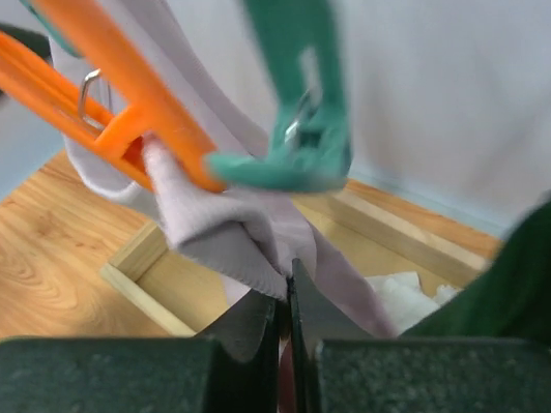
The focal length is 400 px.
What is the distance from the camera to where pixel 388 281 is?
16.09 inches

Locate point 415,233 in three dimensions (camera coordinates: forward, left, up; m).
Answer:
(0.415, -0.147, -0.028)

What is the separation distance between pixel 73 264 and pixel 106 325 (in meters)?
0.106

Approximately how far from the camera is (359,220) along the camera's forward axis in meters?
0.460

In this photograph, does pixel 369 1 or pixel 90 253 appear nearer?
pixel 369 1

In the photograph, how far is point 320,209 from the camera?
0.497 metres

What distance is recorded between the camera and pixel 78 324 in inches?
18.25

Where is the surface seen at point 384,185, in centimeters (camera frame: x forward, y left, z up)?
(51.7, -14.2, 2.7)

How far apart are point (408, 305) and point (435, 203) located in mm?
167

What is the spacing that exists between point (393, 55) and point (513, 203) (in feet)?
0.679

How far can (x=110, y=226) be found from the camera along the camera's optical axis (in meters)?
0.545

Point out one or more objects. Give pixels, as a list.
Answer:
- teal clip [293, 128]
- orange clip [154, 101]

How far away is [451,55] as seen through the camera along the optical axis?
0.354m

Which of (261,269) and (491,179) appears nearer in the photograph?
(261,269)

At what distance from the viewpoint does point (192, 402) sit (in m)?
0.031

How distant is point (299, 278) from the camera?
0.398 feet

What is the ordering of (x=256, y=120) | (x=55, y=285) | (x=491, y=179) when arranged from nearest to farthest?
(x=491, y=179), (x=55, y=285), (x=256, y=120)

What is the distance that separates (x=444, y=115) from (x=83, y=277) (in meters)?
0.459
